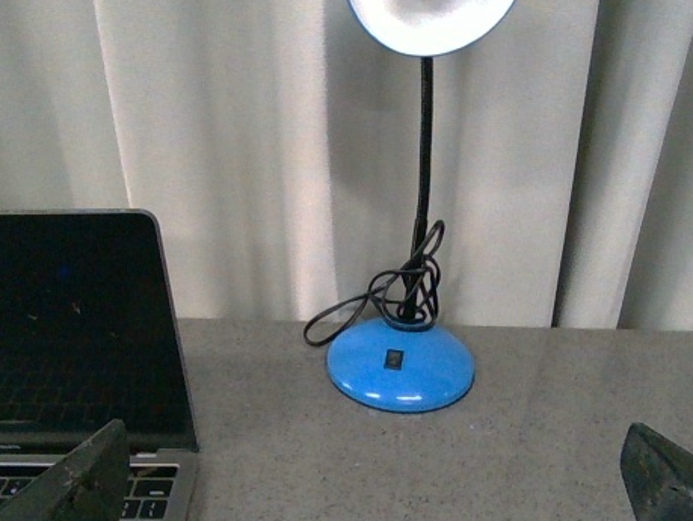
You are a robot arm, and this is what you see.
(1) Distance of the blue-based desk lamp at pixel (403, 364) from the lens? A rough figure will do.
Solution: 534 mm
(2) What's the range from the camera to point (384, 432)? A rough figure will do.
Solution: 493 mm
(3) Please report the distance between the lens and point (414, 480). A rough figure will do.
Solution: 445 mm
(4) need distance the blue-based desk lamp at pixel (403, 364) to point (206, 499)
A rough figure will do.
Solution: 206 mm
